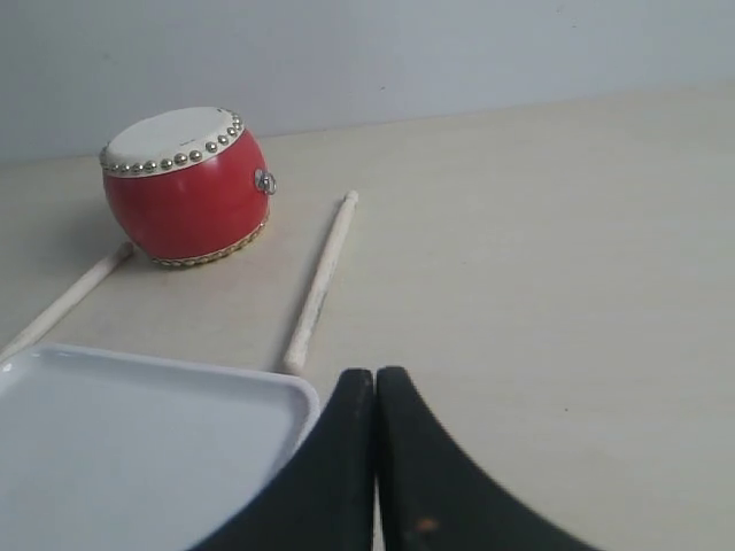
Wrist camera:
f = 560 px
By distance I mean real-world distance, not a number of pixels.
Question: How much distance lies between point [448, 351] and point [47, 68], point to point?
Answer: Looks like 59.3 cm.

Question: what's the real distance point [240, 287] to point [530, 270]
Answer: ~21.9 cm

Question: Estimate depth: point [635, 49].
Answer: Around 57.1 cm.

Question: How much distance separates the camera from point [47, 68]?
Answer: I'd estimate 66.5 cm.

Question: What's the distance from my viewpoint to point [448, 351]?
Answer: 35.2 cm.

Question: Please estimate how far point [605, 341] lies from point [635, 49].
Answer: roughly 36.8 cm

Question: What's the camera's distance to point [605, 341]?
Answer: Close to 33.9 cm.

